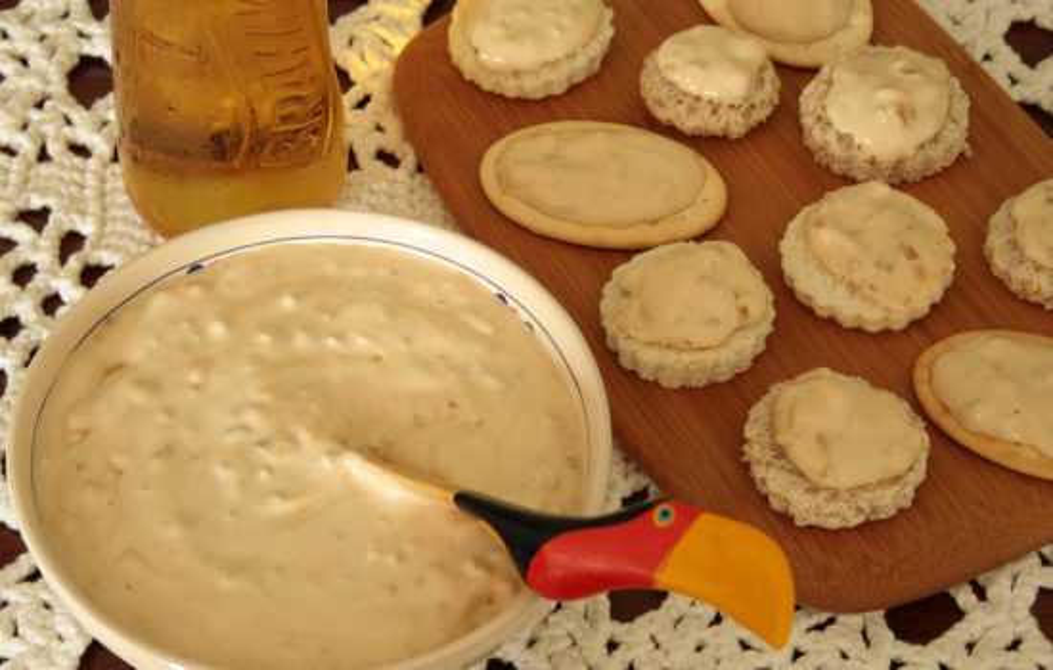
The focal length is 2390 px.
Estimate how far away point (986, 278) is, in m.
0.727
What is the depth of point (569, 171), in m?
0.740
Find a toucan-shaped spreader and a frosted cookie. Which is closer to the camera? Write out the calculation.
Toucan-shaped spreader: at (636, 554), depth ≈ 54.9 cm
Frosted cookie: at (602, 184), depth ≈ 73.6 cm
Depths: 54.9 < 73.6
Closer to the camera: toucan-shaped spreader
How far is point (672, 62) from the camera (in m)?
0.754
